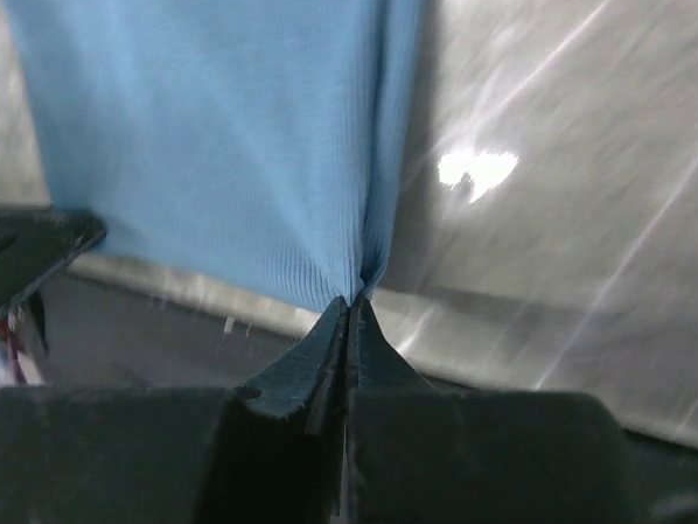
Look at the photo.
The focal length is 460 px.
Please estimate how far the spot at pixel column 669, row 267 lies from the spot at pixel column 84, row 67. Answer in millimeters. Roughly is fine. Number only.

245

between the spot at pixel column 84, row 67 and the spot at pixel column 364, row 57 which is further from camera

spot at pixel column 84, row 67

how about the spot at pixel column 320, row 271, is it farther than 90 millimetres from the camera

Yes

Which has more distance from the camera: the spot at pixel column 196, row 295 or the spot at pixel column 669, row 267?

spot at pixel column 196, row 295

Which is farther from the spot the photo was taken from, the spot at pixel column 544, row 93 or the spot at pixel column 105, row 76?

spot at pixel column 105, row 76

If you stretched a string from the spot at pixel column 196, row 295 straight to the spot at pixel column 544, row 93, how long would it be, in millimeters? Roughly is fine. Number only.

189

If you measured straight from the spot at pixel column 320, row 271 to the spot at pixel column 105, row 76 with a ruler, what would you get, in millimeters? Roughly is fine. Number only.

136

